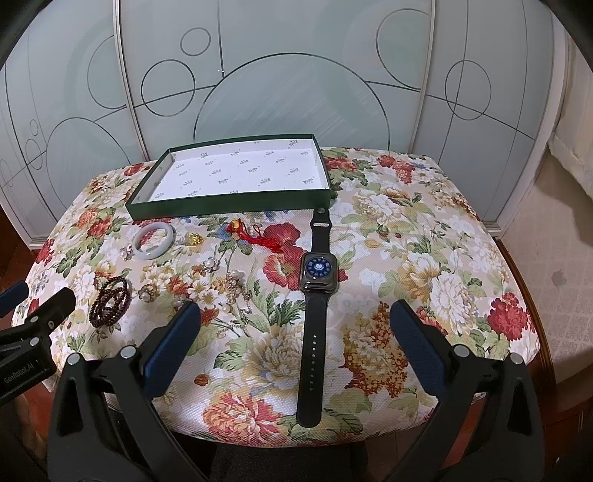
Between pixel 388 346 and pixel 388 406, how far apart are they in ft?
0.200

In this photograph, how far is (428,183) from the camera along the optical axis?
1.288ft

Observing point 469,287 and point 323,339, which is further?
point 469,287

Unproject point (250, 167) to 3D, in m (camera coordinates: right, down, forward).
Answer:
(-0.086, -0.138, 0.414)

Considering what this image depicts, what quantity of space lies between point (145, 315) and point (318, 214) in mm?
260

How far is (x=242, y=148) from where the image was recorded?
45.1cm

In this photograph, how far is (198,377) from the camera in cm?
17.0

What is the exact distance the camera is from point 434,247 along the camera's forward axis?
0.279m

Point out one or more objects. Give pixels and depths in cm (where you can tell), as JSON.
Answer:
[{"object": "floral tablecloth", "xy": [426, 237], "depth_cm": 29.1}, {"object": "red tassel charm", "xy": [262, 241], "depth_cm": 28.6}, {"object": "pale jade bangle", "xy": [155, 237]}, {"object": "coiled brown bead string", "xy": [110, 302]}, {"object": "black smartwatch", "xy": [318, 276], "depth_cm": 22.9}, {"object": "shallow green box", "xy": [230, 204], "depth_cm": 31.0}]

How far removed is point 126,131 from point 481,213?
131.9 cm

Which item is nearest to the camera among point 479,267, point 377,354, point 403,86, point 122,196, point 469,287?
point 377,354

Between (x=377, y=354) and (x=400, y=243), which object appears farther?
(x=400, y=243)

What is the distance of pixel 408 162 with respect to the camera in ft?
1.465

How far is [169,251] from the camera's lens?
0.902ft

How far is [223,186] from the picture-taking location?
1.217 feet

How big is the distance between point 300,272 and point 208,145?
0.367 meters

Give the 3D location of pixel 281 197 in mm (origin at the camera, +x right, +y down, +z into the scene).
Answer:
(-19, -57, 308)

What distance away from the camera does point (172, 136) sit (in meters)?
0.473
